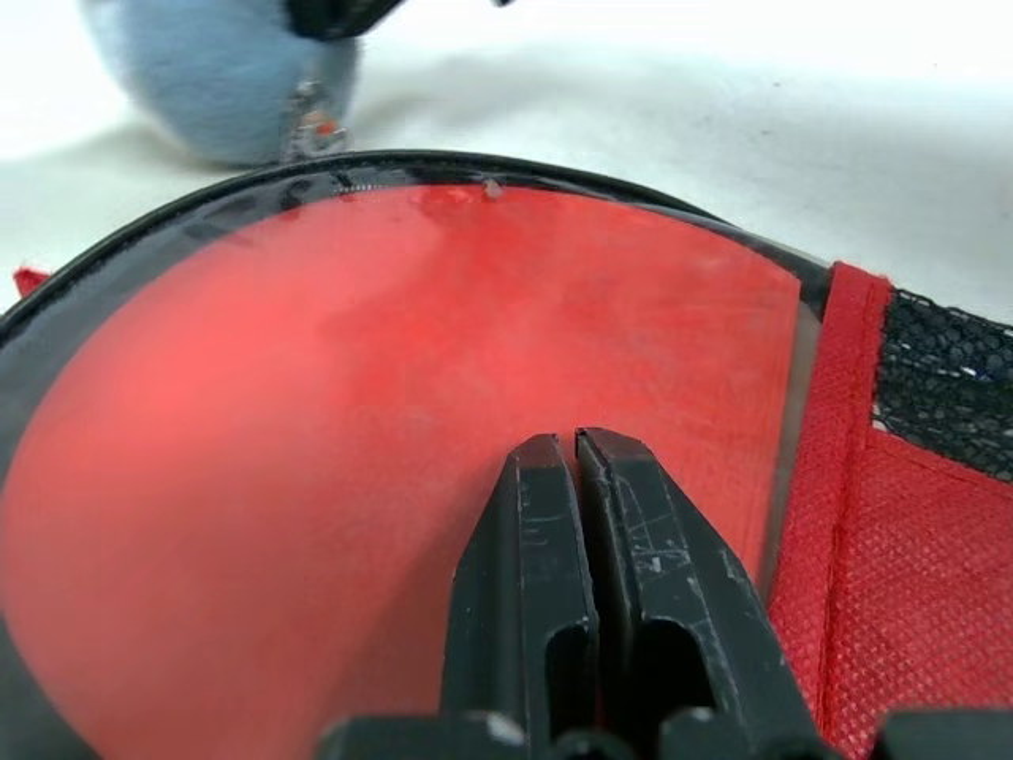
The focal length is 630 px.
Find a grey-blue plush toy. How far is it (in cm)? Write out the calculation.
Pixel: (247, 91)
Opposite edges: (119, 83), (353, 83)
Apparent size = 353 − 119 = 234 px
True size ≈ 6.8 cm
Depth = focal length × true size / apparent size = 630 × 6.8 / 234 = 18.3 cm
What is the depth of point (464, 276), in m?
0.14
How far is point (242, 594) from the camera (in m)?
0.09
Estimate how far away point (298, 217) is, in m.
0.15
